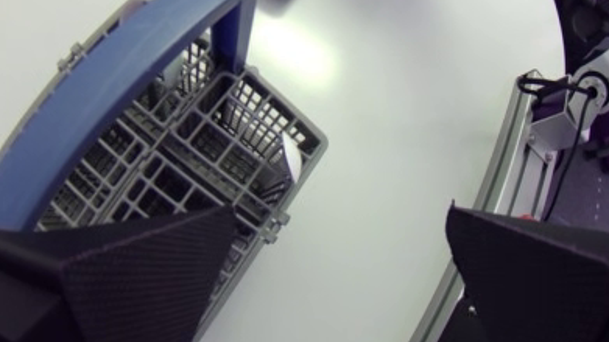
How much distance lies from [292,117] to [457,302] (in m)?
0.24

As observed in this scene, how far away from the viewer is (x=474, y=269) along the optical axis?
0.286 feet

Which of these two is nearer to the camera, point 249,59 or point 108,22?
point 108,22

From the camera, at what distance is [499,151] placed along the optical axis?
0.38 meters

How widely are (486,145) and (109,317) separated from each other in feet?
1.38

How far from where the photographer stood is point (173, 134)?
0.17m

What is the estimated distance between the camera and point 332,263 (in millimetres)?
312

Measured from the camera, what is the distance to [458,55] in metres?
0.39

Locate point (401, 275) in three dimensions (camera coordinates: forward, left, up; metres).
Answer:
(0.329, -0.092, -0.106)

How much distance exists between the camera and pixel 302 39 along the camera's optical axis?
33.4 cm

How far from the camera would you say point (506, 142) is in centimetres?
37.4

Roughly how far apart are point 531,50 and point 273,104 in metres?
0.47

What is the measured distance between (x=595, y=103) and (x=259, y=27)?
0.38m

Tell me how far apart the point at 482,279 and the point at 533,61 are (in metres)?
0.51

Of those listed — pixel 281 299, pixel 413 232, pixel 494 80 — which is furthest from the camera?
pixel 494 80

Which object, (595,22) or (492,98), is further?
(595,22)

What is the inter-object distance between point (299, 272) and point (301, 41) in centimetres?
22.0

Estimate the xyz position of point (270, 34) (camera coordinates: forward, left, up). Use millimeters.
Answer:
(325, 35, 131)

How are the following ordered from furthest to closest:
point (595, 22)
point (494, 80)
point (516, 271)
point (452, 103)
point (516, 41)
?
1. point (595, 22)
2. point (516, 41)
3. point (494, 80)
4. point (452, 103)
5. point (516, 271)

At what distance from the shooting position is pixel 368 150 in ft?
1.11

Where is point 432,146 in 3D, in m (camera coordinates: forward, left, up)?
(0.360, -0.136, 0.024)

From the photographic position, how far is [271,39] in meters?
0.32
